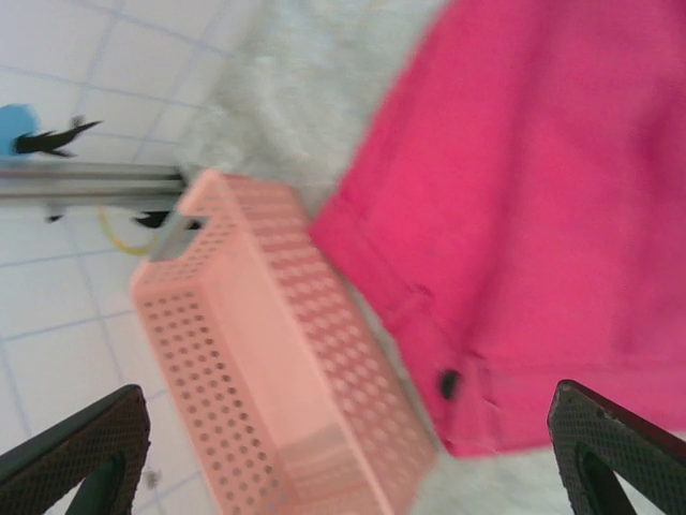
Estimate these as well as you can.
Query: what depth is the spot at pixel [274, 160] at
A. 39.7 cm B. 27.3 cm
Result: A
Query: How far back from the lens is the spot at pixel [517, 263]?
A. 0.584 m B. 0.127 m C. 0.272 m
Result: C
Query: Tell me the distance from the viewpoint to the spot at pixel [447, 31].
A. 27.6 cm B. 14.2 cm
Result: A
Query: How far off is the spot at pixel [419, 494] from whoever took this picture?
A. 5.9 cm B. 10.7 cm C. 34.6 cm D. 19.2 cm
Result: C
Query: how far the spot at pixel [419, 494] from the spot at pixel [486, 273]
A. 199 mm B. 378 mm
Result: A
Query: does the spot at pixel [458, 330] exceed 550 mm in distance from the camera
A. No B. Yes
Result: A
